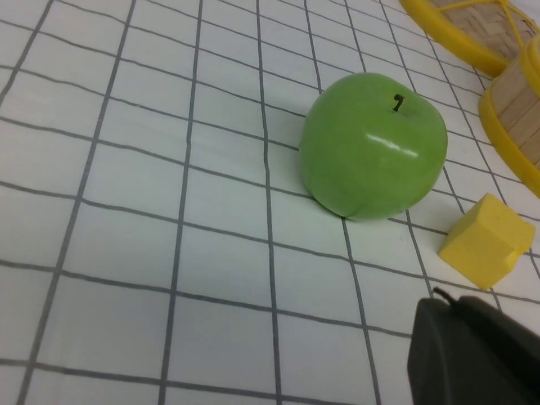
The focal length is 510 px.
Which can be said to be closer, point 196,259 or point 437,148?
point 196,259

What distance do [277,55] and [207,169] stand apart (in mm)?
150

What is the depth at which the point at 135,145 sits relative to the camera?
0.258m

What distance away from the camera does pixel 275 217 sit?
0.870ft

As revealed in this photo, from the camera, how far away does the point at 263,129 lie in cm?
31.2

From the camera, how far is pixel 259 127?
1.020 feet

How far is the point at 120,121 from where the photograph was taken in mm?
264

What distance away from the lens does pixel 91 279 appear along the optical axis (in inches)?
7.81

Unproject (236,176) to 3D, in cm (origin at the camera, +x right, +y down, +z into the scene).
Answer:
(-1.8, -1.4, 27.4)

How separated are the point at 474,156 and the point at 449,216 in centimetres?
9.2

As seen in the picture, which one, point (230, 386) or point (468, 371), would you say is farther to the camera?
point (230, 386)

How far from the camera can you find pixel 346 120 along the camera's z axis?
0.248m

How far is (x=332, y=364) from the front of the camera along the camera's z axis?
22.1 centimetres

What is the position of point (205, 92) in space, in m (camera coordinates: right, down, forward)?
(-0.040, -0.068, 0.312)

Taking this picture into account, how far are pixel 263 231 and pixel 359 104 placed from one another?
7.8 cm

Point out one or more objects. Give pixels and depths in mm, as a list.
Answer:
- basket (535, 141): 395 mm

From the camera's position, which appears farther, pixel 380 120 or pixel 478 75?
pixel 478 75
